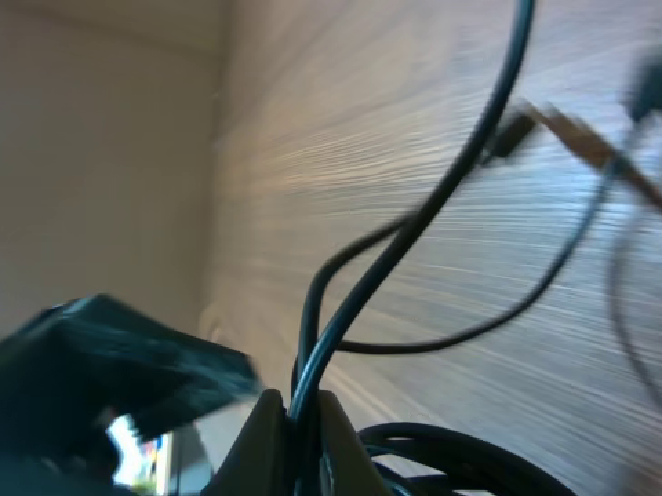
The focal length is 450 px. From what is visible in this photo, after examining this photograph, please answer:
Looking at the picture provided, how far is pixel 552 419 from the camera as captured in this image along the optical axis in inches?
6.87

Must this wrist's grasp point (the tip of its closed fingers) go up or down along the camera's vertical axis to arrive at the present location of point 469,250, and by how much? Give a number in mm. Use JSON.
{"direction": "up", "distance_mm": 34}

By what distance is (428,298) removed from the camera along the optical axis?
244 mm

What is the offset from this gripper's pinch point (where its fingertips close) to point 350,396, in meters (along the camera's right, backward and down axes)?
(0.020, -0.217, 0.068)

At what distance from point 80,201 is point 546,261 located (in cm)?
76.7

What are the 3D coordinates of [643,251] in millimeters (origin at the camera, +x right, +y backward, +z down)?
(101, -151, 1)

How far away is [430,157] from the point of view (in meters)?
0.250

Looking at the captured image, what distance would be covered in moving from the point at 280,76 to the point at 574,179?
0.394 metres

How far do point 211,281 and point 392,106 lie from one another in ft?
1.812

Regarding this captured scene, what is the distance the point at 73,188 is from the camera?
0.735m

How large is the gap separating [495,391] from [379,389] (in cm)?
9.3

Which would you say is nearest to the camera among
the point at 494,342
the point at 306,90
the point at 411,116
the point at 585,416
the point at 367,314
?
the point at 585,416

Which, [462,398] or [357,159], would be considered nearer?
[462,398]

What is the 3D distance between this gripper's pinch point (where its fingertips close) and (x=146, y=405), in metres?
0.103

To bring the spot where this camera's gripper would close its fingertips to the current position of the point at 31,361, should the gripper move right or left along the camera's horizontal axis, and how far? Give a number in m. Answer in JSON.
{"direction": "left", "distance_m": 0.099}

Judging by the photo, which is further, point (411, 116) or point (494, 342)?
point (411, 116)

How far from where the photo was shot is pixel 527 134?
0.635 ft

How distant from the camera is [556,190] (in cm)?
18.0

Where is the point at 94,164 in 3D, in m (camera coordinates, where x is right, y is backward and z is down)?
(-0.411, -0.748, -0.145)

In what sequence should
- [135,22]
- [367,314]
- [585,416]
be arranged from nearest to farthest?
[585,416], [367,314], [135,22]

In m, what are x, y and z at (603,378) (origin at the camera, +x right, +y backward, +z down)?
(0.093, -0.159, 0.045)

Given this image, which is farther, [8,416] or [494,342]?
[494,342]

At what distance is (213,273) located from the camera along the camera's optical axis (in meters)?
0.753

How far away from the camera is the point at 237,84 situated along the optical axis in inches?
26.60

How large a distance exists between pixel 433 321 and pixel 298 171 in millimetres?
233

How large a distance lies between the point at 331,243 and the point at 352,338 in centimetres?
7.9

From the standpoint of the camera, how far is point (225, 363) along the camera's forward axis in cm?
14.9
